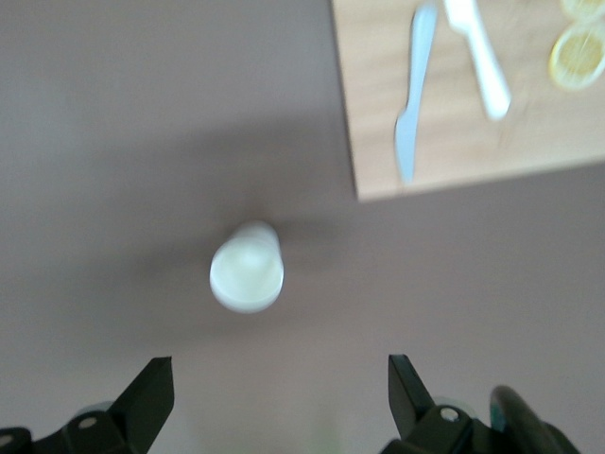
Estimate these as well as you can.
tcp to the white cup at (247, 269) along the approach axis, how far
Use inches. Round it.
About 11in.

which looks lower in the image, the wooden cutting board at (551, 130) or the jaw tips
The jaw tips are lower in the image.

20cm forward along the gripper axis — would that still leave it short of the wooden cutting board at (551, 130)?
yes

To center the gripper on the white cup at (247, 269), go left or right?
The white cup at (247, 269)? left.

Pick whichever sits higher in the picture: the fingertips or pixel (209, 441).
In the picture, the fingertips appear higher than pixel (209, 441).

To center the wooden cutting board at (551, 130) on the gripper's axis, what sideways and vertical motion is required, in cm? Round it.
Move the gripper 29cm to the right and 14cm up.

